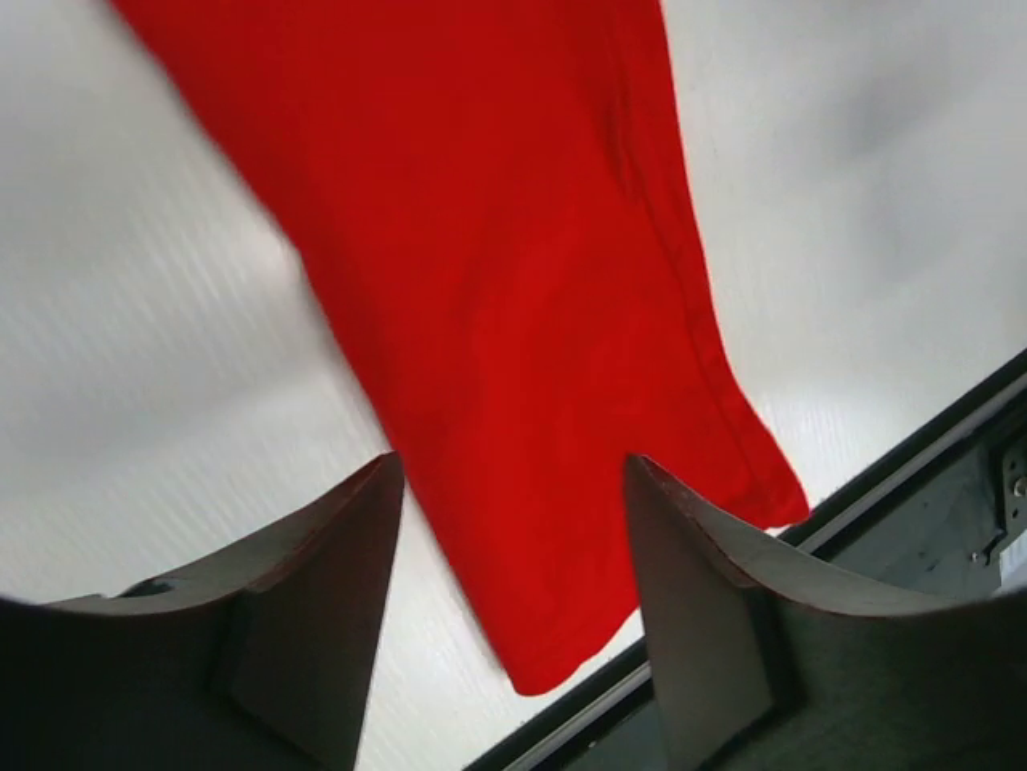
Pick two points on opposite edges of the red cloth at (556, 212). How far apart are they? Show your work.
Actual span ≈ 14.8 cm
Edges: (338, 340), (680, 140)
Apparent span = √((680 − 338)² + (340 − 140)²) = 396 px
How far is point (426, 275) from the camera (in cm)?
21.3
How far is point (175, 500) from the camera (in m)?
0.201
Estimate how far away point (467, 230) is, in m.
0.215
